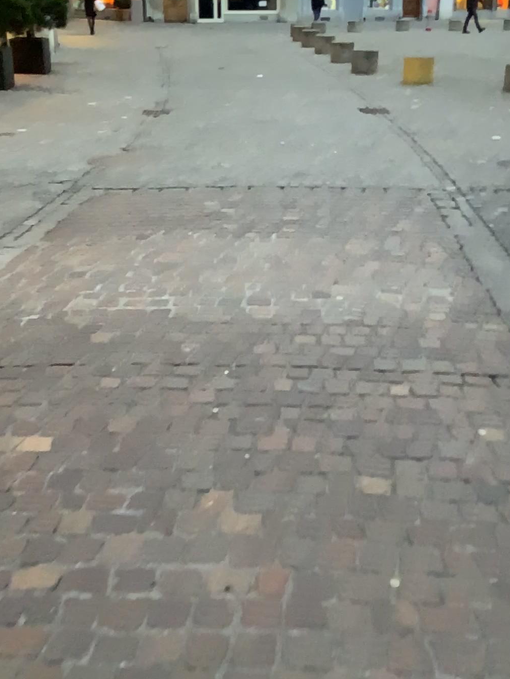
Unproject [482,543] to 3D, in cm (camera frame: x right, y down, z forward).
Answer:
(60, 54, 211)

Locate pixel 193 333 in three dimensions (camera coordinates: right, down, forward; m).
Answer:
(-0.26, -0.02, 3.42)

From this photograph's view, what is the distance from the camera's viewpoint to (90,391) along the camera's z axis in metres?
2.92

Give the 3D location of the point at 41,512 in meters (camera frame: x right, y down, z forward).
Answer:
(-0.59, 0.48, 2.22)

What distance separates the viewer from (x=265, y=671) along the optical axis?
1.69 meters

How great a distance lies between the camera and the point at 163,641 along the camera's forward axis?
1765 mm

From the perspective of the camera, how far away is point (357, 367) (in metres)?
3.13

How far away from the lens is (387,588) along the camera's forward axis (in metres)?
1.93

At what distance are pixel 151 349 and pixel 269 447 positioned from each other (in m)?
0.92

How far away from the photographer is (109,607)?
6.11 ft

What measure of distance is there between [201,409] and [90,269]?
178 cm

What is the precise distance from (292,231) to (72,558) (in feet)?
10.6

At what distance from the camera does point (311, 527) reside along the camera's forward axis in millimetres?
2152

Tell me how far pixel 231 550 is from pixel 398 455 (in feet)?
2.36

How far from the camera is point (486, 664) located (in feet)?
5.63

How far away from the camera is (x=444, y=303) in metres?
3.83
